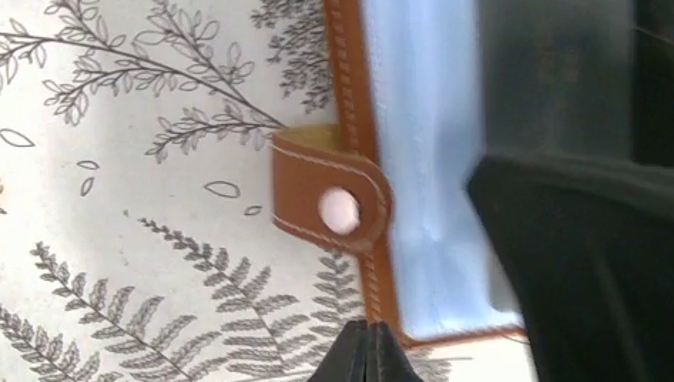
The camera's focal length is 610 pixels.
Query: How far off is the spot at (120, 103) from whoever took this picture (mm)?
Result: 157 mm from the camera.
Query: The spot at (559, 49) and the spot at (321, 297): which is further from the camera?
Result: The spot at (321, 297) is further away.
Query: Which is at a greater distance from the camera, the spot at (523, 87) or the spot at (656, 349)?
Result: The spot at (523, 87), I'd say.
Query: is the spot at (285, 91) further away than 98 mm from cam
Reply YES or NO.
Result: YES.
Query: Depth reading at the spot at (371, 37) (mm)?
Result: That's 144 mm.
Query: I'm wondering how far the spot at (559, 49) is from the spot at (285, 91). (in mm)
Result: I get 66 mm.
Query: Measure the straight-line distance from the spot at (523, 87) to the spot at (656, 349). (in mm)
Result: Straight line: 75 mm.
